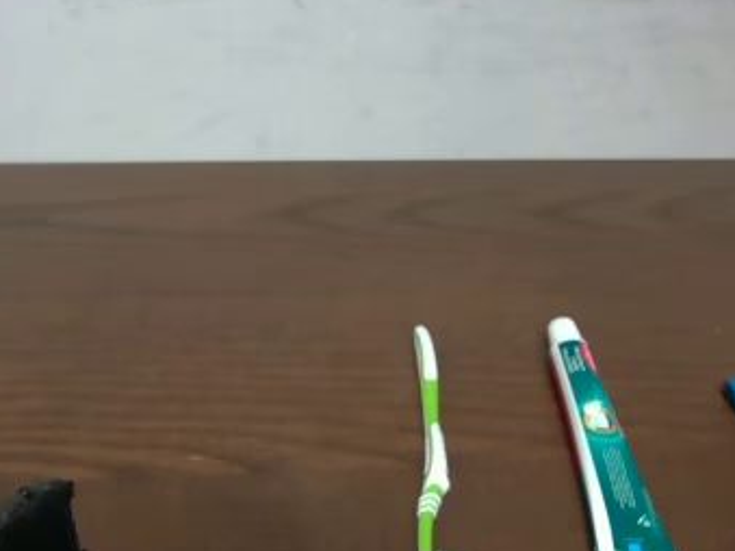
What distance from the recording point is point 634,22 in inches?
21.99

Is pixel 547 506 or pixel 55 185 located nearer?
pixel 547 506

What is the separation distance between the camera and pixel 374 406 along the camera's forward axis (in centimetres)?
35.7

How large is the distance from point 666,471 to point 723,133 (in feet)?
1.345

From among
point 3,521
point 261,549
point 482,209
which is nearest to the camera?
point 3,521

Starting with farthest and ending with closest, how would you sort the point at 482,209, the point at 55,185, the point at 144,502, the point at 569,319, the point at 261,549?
the point at 55,185 > the point at 482,209 > the point at 569,319 > the point at 144,502 > the point at 261,549

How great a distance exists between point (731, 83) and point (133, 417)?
1.786 ft

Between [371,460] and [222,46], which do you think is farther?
[222,46]

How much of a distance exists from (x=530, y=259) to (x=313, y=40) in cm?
24.8

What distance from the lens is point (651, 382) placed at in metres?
0.370

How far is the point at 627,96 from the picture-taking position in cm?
59.3

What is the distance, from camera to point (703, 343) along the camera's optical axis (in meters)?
0.399

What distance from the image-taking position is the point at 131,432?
1.121 feet

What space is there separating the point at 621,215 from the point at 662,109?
13.6cm

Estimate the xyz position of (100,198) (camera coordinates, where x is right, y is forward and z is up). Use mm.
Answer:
(-206, 556, 60)

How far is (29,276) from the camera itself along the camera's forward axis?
0.461 metres

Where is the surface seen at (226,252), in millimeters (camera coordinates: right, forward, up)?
(-95, 485, 16)

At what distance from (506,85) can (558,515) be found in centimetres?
38.8

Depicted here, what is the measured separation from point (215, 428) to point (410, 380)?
0.102 metres

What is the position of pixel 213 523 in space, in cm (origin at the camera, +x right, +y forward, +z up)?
(-6.3, 29.7, -10.3)

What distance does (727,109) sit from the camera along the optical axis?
0.603 meters

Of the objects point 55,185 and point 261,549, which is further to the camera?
point 55,185

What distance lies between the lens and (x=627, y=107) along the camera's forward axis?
1.963ft
